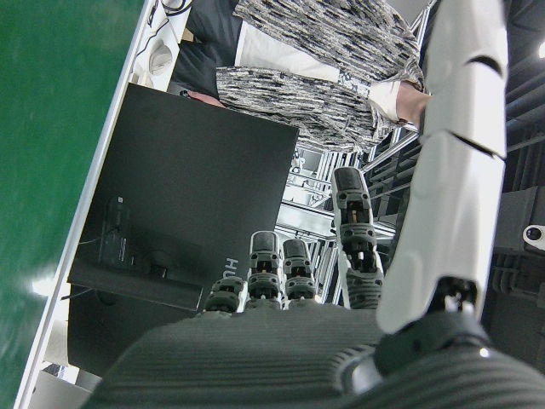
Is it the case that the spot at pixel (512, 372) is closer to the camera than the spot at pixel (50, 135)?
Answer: yes
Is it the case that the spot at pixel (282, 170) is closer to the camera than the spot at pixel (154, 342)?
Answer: no
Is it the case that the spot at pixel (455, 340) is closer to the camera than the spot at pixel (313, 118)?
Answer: yes
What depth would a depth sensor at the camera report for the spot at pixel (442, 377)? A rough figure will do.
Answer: 0.08 metres
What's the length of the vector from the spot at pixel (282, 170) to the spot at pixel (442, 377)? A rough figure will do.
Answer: 0.50 metres
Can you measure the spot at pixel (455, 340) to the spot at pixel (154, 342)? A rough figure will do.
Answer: 0.07 metres
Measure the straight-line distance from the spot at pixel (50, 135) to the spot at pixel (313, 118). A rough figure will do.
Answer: 1.28 metres
